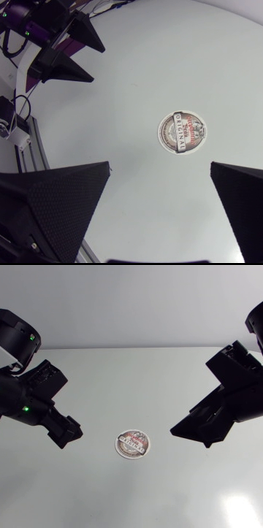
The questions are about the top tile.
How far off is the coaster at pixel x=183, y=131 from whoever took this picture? 33 cm.
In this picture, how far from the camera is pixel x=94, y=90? 47 cm.
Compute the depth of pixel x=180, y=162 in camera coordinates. 30 cm.
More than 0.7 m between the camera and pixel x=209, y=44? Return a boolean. False
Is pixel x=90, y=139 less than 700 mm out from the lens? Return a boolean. True
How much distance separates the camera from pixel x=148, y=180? 31 cm.
